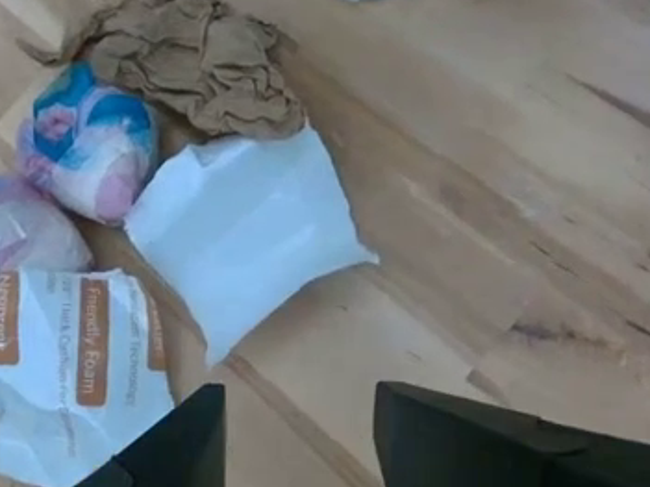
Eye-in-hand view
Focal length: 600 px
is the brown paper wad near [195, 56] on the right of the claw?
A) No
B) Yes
A
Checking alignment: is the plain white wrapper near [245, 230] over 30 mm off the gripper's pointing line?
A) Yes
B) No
B
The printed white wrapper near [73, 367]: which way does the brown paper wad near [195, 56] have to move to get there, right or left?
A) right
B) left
B
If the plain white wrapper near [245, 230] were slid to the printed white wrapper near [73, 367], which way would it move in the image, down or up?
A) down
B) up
A
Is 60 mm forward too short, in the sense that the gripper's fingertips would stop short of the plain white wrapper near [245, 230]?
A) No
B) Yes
B
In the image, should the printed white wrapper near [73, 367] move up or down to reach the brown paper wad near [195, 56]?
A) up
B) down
A
